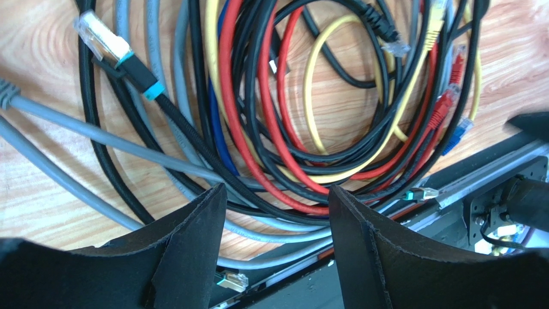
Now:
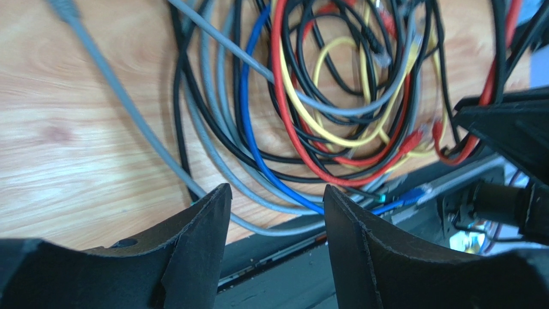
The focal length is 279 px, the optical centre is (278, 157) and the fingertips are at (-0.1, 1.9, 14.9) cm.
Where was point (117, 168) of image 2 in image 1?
[51, 210]
